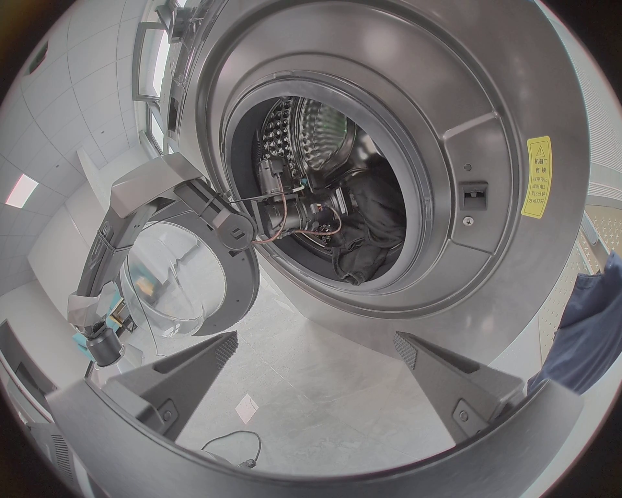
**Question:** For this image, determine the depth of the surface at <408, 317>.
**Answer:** about 22.3 cm

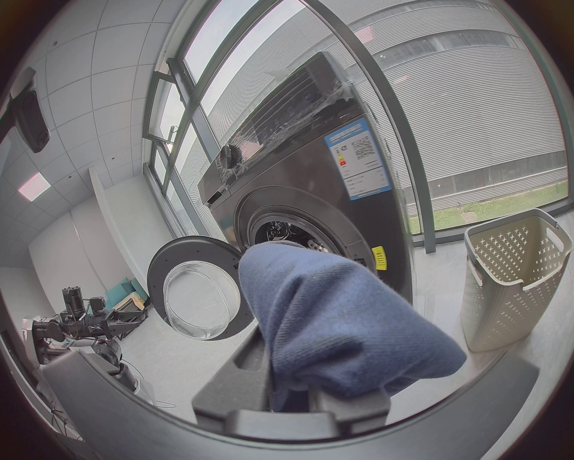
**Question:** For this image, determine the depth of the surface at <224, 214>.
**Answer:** about 50.0 cm

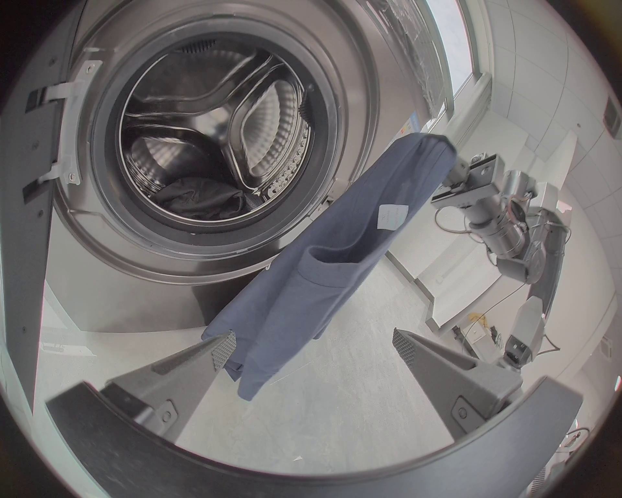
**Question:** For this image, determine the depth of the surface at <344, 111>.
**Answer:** about 19.1 cm

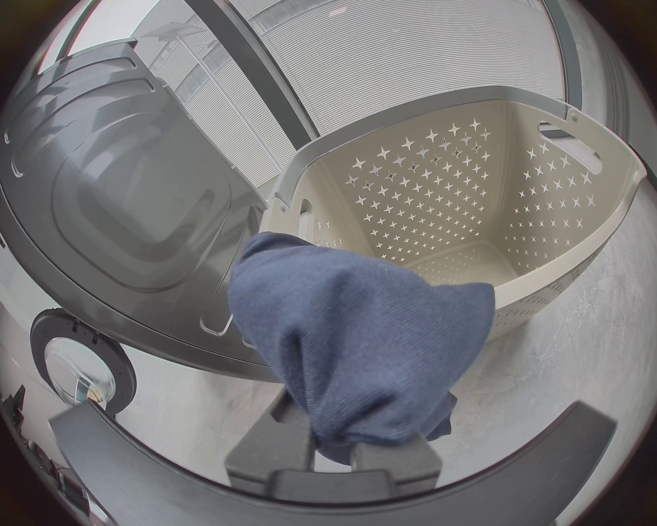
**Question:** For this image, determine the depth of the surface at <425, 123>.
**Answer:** about 19.0 cm

